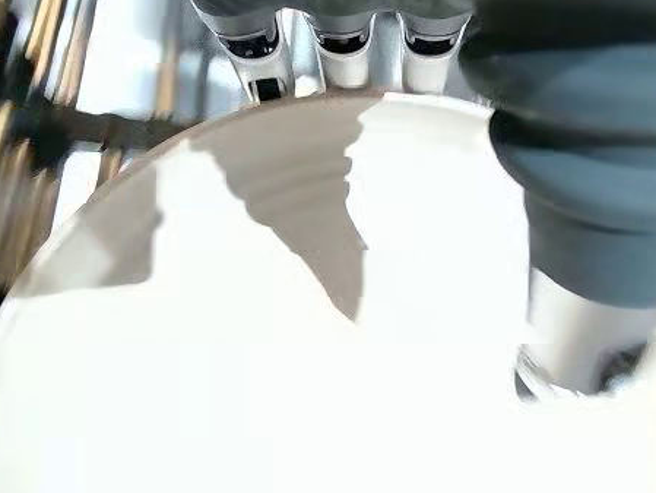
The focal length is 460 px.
Looking at this photo, what's the depth of the spot at pixel (x=124, y=220)?
=> 16.1 cm
Kindly provide the distance between the spot at pixel (x=351, y=484) and the spot at pixel (x=387, y=471).
=> 1.2 cm
Tell me the depth offset from the spot at pixel (x=351, y=484) to the spot at pixel (x=415, y=269).
=> 2.3 cm
I want the one farther from the camera, the spot at pixel (x=389, y=205) or the spot at pixel (x=528, y=356).
=> the spot at pixel (x=389, y=205)
Camera distance of the spot at pixel (x=434, y=266)?
=> 15.8 cm
Could you estimate how far the spot at pixel (x=387, y=471) is from the camera?
=> 13.7 cm
How far apart are the spot at pixel (x=434, y=266) and the spot at pixel (x=389, y=205) in real space, point to point?
=> 2.7 cm
